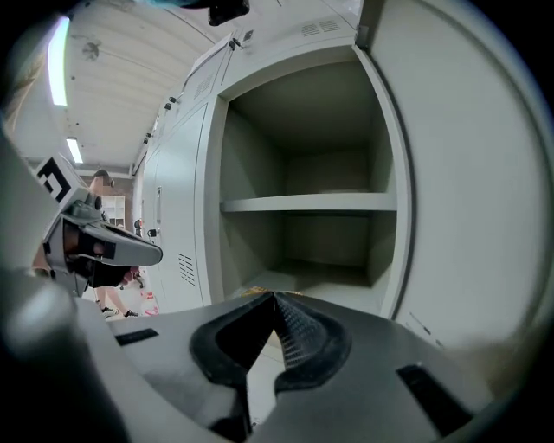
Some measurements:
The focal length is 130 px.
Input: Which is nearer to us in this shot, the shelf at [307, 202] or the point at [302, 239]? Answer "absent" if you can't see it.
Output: The shelf at [307, 202] is closer to the camera.
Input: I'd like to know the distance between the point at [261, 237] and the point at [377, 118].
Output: Around 41.5 centimeters.
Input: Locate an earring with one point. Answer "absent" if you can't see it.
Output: absent
